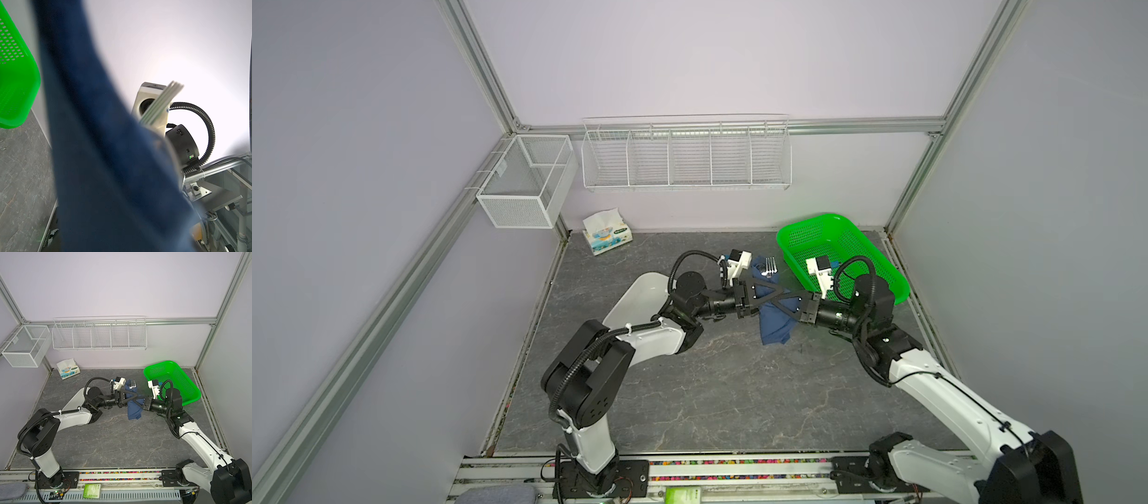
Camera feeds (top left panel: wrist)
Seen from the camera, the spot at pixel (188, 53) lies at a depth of 58.9 cm.
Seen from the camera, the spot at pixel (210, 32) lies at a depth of 57.7 cm.
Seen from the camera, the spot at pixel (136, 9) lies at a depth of 50.6 cm.
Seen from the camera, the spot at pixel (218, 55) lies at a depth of 61.4 cm.
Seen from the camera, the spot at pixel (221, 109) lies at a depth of 69.8 cm.
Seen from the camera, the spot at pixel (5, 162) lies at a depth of 32.0 cm.
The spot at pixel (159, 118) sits 13.8 cm from the camera.
